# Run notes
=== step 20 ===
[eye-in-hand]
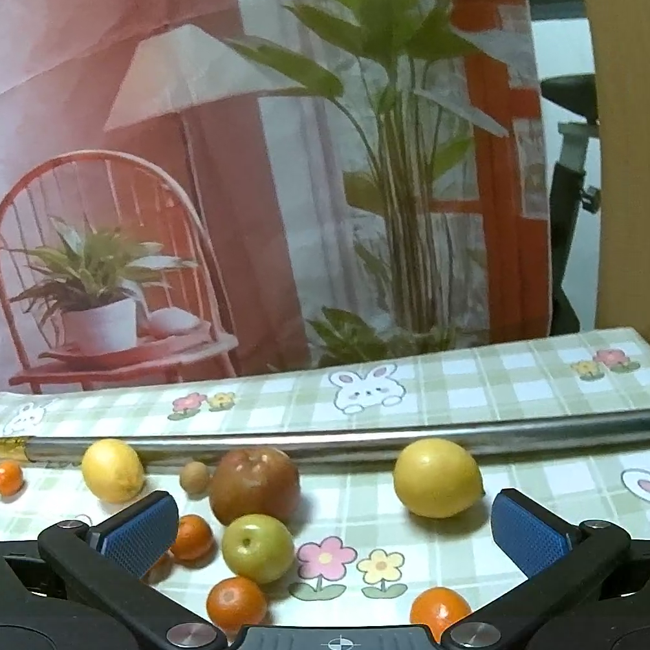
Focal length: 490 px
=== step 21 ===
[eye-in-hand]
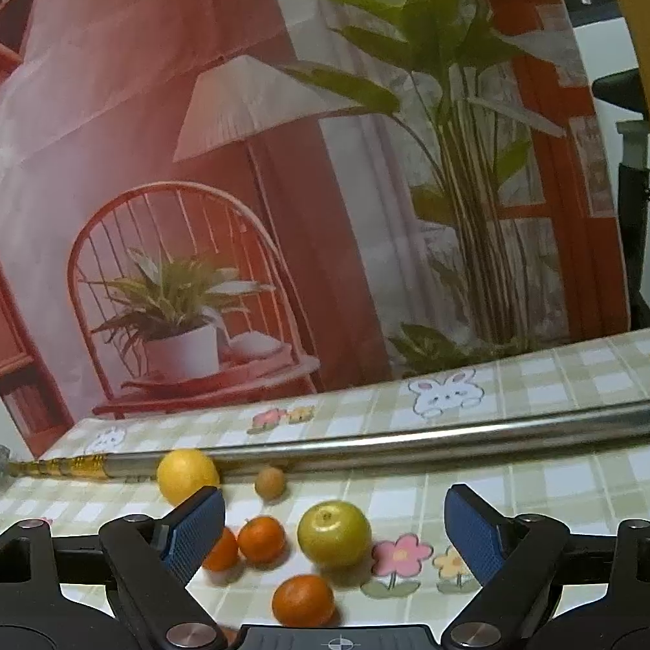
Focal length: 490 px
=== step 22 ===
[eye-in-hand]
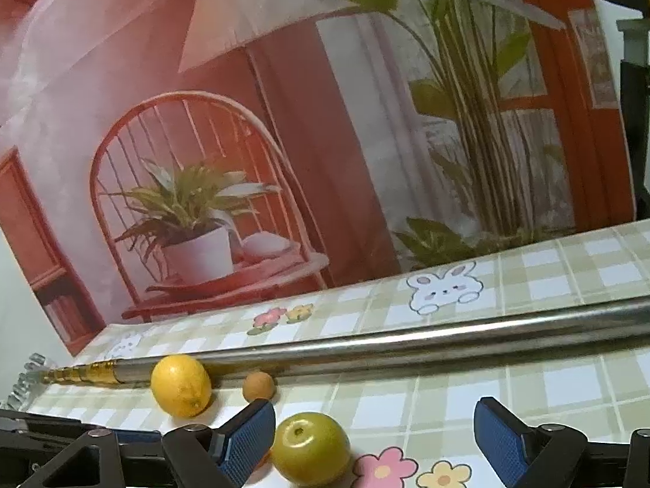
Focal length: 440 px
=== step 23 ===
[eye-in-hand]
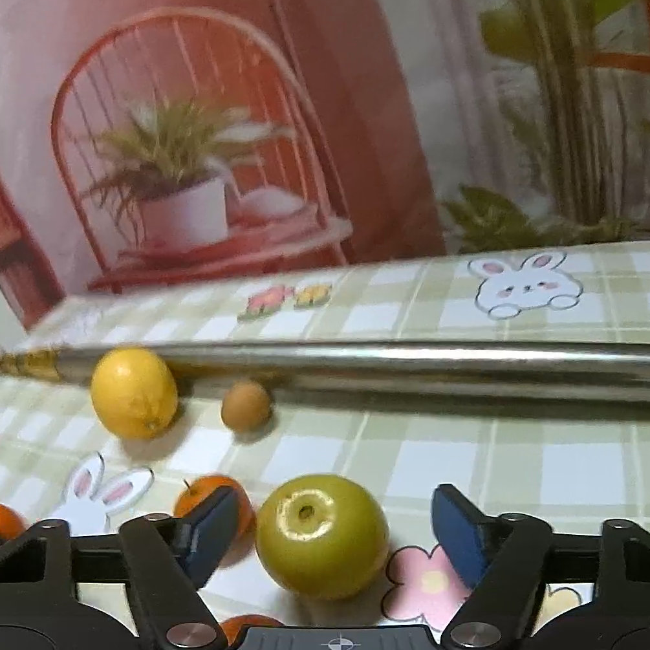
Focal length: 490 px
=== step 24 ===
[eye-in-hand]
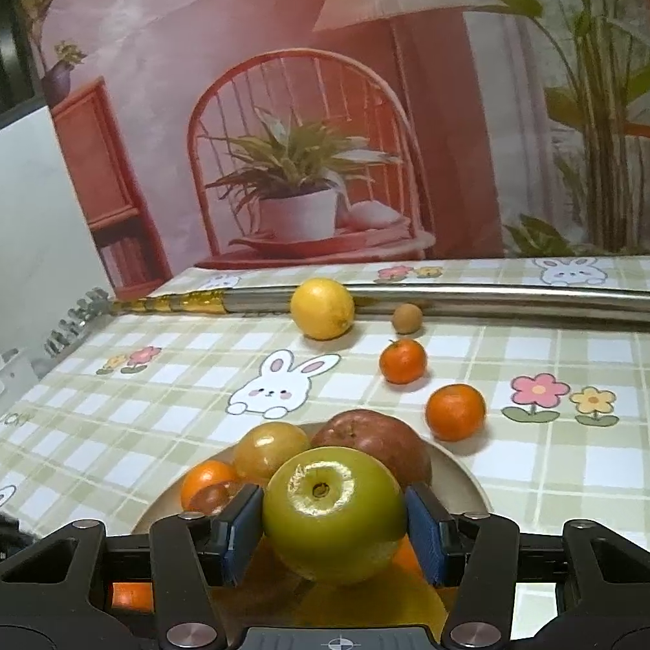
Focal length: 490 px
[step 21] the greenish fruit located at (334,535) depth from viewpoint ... 11.2 inches.
